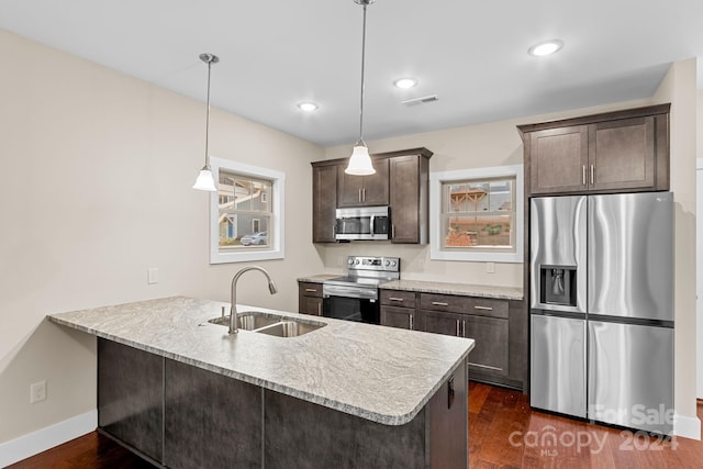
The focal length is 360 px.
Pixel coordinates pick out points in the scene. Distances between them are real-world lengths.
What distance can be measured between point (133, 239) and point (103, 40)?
1.40 metres

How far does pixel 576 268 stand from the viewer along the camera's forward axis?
284 centimetres

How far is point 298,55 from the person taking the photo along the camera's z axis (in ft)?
8.23

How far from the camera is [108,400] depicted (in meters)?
2.55

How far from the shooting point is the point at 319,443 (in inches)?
60.7

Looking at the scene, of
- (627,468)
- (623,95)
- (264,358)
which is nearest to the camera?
(264,358)

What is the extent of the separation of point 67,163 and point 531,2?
3.05 meters

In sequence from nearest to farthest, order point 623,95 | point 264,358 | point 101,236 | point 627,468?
point 264,358, point 627,468, point 101,236, point 623,95

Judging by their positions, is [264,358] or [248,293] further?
[248,293]

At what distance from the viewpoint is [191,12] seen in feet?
6.70

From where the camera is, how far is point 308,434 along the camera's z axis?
1568 millimetres

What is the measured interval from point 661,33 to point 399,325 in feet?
9.98

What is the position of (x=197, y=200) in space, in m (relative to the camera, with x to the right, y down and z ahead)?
(-1.42, -0.31, 3.32)

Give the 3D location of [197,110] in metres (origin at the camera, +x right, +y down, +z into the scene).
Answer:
(-1.42, -1.14, 3.32)

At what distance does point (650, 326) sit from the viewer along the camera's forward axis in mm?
2592

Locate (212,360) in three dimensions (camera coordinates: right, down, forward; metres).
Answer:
(-0.61, 0.55, 1.58)

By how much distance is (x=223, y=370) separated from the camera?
1499mm

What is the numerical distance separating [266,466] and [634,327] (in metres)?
2.67

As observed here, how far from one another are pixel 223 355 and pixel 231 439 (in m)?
0.50

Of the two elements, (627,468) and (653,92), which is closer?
(627,468)

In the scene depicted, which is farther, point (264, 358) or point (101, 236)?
point (101, 236)

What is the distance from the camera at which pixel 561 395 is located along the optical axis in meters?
2.88

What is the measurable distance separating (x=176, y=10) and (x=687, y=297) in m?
3.83
